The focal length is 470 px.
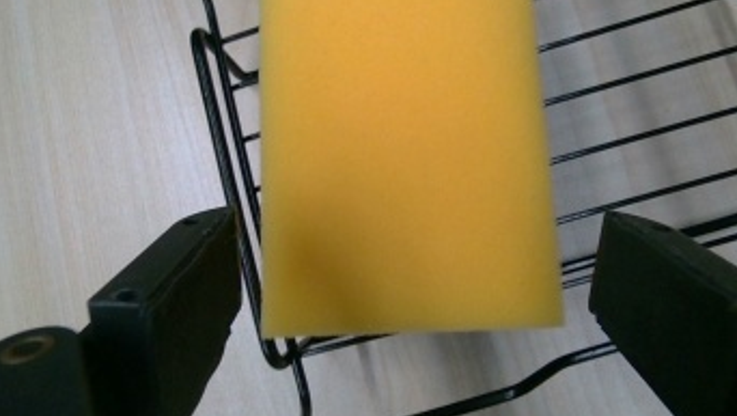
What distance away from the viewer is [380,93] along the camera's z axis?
11.1cm

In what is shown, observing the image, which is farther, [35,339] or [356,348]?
[356,348]

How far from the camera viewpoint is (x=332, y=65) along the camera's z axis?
0.369 ft

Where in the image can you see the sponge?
[404,123]

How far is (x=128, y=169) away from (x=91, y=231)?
2.9 centimetres

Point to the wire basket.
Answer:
(669, 102)

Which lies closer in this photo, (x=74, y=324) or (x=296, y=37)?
(x=296, y=37)

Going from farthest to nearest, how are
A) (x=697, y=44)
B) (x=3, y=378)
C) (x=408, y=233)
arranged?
(x=697, y=44)
(x=408, y=233)
(x=3, y=378)

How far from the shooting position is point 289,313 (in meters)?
0.107

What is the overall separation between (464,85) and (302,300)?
0.062 metres

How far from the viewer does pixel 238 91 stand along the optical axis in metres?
0.186

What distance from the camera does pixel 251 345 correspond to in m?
0.176

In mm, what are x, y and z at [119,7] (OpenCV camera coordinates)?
(-106, -85, 196)

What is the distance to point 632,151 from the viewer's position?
167 mm

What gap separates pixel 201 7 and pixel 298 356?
14.6 centimetres

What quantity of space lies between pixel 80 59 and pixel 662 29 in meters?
0.232

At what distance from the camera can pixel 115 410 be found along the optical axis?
65 millimetres

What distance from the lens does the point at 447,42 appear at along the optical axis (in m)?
0.111

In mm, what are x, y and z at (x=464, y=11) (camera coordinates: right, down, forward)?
(23, -47, 111)
